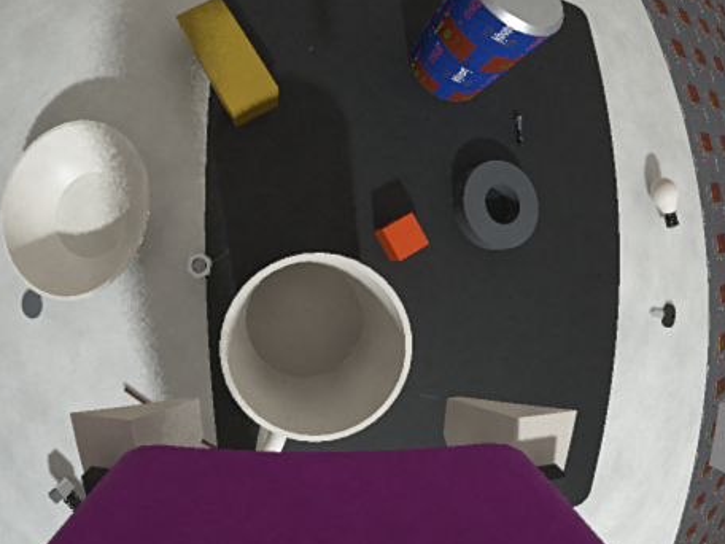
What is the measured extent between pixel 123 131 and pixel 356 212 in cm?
19.0

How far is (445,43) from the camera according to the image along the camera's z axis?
23.8 cm

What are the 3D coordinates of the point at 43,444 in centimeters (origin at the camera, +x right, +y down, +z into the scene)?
(-26.8, 14.3, 24.3)

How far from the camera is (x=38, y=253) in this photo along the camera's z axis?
0.227 metres

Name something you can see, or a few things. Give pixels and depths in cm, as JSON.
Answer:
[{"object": "bowl", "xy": [75, 210], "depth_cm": 24.7}, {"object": "can", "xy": [485, 26], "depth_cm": 19.9}, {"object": "coin", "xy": [32, 304], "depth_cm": 24.1}, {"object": "mug", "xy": [315, 349], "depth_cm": 28.4}, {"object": "block", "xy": [229, 61], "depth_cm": 24.1}, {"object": "nut", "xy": [191, 264], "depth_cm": 26.1}]

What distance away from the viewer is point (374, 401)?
0.197m

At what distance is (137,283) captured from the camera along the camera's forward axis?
0.859 feet

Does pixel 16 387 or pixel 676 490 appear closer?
pixel 16 387

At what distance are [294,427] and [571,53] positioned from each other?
1.362 feet

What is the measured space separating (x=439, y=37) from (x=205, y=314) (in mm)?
253

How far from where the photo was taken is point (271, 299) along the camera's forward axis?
277 millimetres

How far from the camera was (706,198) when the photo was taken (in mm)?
1590

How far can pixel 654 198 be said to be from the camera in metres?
0.343

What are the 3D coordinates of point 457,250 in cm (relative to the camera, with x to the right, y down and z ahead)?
(7.4, -1.7, 30.9)

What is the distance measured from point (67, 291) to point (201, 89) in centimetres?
17.6

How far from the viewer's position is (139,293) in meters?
0.262

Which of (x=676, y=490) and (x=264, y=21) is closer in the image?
(x=264, y=21)
